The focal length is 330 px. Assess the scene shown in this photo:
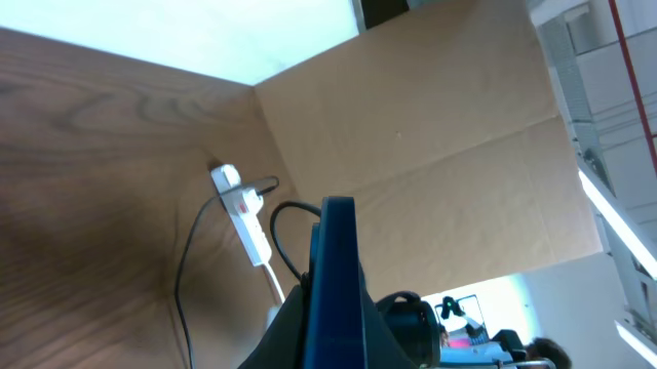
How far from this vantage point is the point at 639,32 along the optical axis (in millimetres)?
2244

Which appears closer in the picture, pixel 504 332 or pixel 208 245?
pixel 504 332

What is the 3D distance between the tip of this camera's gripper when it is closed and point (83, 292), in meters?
0.349

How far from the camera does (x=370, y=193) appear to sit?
100.4 centimetres

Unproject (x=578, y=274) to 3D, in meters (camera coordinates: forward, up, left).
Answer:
(3.260, -0.890, -2.447)

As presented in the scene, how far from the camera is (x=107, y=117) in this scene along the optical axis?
1.446 ft

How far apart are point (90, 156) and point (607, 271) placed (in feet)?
13.700

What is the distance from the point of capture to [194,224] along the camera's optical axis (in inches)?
20.89

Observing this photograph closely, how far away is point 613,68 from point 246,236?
2.957m

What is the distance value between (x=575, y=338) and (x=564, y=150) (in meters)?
3.572

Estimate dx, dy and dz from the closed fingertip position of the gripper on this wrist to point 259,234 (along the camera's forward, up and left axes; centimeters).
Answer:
(57.5, -6.7, 14.3)

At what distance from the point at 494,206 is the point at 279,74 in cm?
72.7

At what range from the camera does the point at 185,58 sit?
62.9cm

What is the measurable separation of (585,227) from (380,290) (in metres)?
0.603

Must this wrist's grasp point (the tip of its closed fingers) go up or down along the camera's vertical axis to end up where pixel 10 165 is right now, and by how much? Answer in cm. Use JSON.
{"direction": "up", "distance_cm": 5.1}

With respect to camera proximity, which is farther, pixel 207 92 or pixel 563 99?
pixel 563 99

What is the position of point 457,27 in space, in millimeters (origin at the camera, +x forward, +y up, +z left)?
(857, 408, -327)

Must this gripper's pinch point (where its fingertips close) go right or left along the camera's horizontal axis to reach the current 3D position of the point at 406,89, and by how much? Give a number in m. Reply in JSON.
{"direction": "right", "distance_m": 0.208}

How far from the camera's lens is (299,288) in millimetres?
87

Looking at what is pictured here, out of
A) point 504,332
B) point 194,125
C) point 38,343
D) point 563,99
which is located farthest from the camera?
point 563,99

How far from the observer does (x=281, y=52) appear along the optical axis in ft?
2.701

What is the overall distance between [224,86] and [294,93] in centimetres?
21.9

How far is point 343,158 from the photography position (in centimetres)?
99.7

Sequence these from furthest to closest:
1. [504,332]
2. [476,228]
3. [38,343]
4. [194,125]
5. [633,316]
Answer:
[633,316] > [476,228] > [194,125] > [504,332] > [38,343]

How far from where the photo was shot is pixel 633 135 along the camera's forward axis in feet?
8.022

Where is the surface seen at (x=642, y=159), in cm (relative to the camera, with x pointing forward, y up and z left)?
(246.4, 18.7, -232.5)
